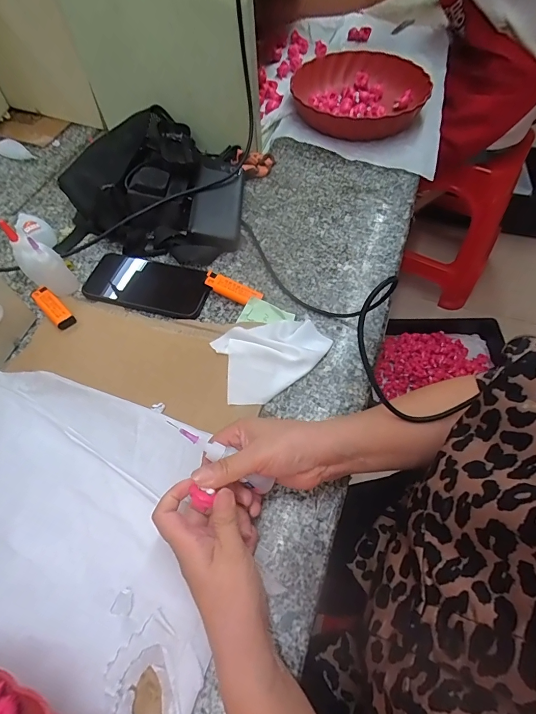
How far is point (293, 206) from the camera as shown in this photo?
1.964 feet

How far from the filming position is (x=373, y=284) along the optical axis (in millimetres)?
506

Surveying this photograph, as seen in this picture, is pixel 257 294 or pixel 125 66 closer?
pixel 257 294

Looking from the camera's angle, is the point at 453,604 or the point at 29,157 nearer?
the point at 453,604

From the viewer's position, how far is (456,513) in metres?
0.231

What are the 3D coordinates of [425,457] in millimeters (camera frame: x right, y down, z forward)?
(145, 93, 346)

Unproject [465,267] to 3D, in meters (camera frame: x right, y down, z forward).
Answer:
(0.690, -0.313, 1.312)

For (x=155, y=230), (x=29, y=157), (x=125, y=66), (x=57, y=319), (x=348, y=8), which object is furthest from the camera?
(x=348, y=8)

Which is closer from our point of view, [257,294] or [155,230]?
[257,294]

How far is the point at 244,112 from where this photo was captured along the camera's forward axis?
0.584m

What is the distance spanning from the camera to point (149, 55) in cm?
58.2

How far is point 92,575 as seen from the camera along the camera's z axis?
1.062 ft

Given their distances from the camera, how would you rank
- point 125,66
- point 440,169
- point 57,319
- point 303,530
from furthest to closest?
1. point 440,169
2. point 125,66
3. point 57,319
4. point 303,530

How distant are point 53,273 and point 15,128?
1.556 feet

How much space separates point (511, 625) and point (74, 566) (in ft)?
1.065

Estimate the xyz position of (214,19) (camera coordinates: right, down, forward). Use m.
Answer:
(-0.072, -0.459, 0.510)

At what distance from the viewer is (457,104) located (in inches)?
37.73

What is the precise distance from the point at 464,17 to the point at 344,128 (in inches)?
22.43

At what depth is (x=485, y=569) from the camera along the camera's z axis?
0.691 feet

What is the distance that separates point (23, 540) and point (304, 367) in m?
0.316

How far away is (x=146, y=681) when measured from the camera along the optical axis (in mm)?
291

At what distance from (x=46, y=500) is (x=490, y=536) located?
1.191 ft

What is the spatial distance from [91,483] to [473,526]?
32.5 cm
